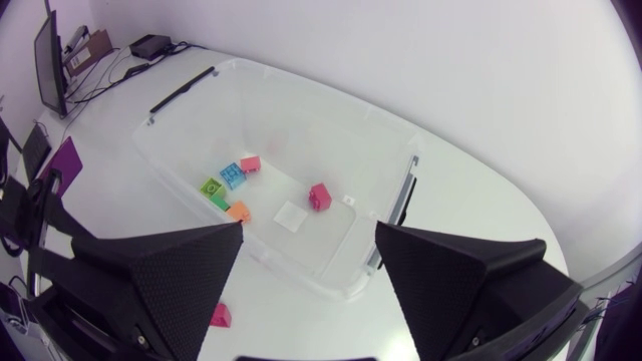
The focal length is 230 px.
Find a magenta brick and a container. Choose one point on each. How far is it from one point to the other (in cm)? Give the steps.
Magenta brick: at (321, 196), depth ≈ 33.4 cm
Container: at (301, 90), depth ≈ 26.5 cm
Difference across the image ≈ 13.7 cm
Depth difference = 33.4 - 26.5 = 6.9 cm
Straight-line distance = √(difference across the image² + depth difference²) = √(13.7² + 6.9²) = 15.3 cm
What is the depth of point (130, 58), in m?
0.689
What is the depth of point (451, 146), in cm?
46.2
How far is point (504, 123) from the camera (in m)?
0.361
